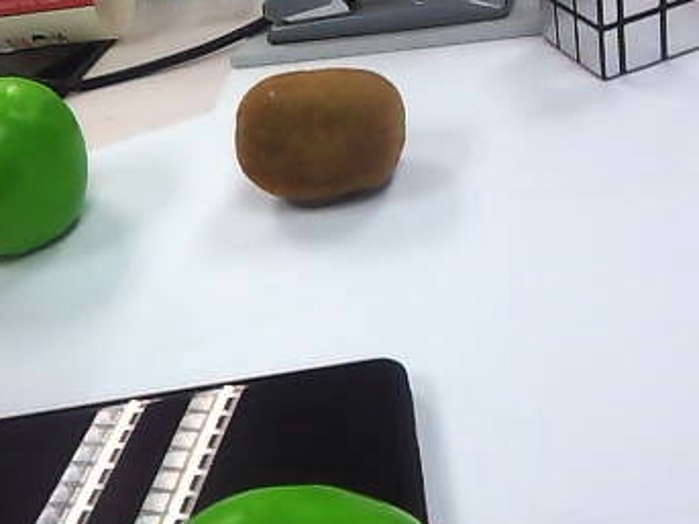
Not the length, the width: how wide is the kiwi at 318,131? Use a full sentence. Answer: The real-world width of the kiwi at 318,131 is close to 2.6 in.
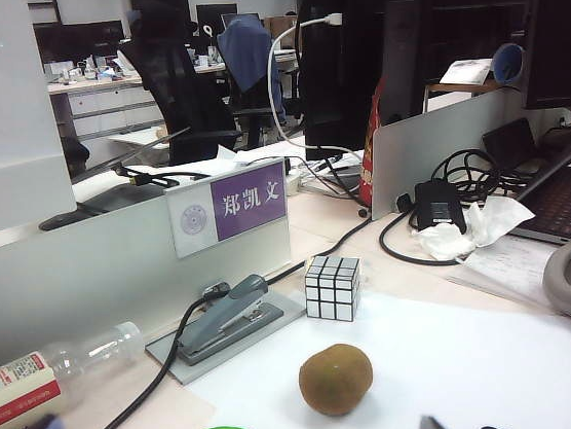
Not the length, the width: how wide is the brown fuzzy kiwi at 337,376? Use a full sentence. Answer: The real-world width of the brown fuzzy kiwi at 337,376 is close to 2.7 in.
